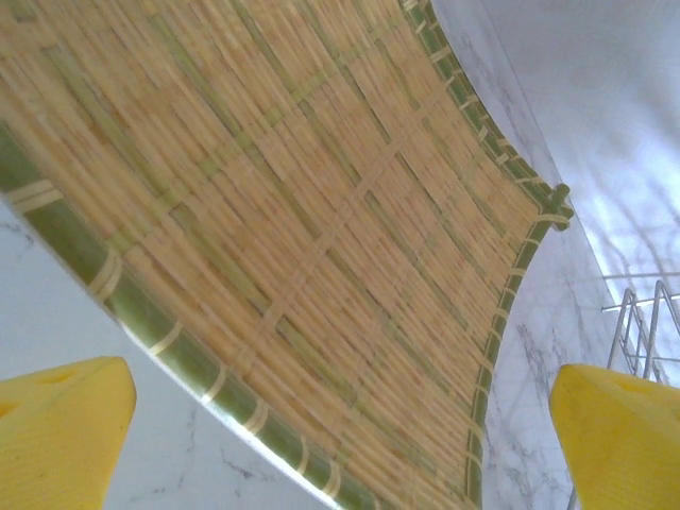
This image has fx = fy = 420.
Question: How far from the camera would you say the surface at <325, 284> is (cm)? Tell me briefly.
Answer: Depth: 15.7 centimeters.

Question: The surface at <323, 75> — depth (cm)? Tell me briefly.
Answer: Looks like 17.8 centimeters.

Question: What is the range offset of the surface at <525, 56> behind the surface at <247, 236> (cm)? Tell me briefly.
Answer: 20.2 centimeters behind.

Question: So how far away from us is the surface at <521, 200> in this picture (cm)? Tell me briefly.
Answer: 25.7 centimeters, roughly.

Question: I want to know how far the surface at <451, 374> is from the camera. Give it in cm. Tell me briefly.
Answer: Roughly 18.6 centimeters from the viewpoint.

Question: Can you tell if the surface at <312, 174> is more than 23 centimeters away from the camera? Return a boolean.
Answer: False

